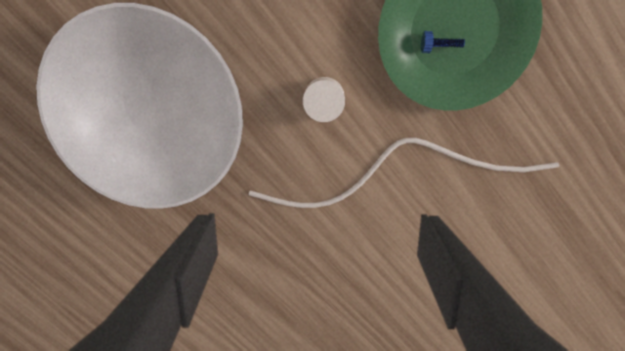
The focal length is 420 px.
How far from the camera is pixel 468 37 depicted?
38.4 cm

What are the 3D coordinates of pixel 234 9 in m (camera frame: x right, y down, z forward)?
(-0.072, -0.154, 0.388)

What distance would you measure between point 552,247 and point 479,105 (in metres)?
0.18

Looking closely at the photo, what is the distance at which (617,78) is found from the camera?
39.4 centimetres

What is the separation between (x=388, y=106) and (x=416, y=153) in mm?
57

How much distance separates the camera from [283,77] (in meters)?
0.41

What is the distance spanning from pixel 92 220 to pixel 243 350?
240mm

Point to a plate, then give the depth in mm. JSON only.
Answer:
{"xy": [455, 69], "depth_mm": 394}

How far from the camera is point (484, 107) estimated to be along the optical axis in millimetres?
409

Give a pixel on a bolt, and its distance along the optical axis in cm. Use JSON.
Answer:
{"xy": [437, 42], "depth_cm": 37.4}

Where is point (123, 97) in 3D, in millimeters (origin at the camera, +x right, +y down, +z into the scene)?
(-188, -77, 417)

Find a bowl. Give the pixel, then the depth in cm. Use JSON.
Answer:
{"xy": [140, 105], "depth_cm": 41.9}

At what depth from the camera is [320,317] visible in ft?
1.65

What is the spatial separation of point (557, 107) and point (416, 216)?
173 millimetres

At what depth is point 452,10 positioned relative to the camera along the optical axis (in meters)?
0.38

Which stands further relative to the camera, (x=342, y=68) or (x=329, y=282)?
(x=329, y=282)

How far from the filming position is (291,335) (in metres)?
0.51

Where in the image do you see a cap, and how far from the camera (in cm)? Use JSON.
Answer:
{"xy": [323, 99], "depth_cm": 38.8}

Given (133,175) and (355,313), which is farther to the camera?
(355,313)

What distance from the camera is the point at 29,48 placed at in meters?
0.41
